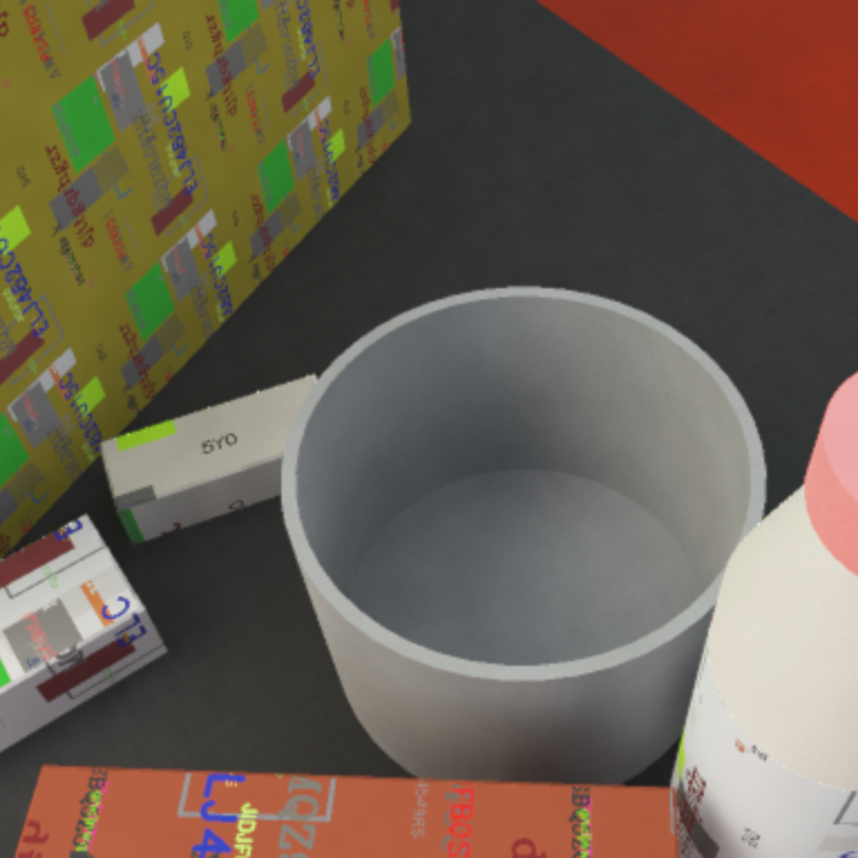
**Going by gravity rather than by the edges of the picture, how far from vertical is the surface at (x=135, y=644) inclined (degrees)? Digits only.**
0

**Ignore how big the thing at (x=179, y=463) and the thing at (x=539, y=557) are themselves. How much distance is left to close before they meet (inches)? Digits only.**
0.7

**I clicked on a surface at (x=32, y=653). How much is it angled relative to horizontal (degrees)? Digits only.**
1

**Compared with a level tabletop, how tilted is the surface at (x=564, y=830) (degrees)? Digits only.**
0

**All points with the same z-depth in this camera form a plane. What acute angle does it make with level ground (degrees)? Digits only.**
38

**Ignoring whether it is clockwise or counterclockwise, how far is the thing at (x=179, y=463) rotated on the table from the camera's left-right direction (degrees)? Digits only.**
21

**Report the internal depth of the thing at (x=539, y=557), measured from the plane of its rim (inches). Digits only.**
2.6

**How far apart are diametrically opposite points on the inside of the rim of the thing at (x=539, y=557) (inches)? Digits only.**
3.7

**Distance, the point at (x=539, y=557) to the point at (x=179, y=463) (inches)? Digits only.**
3.8

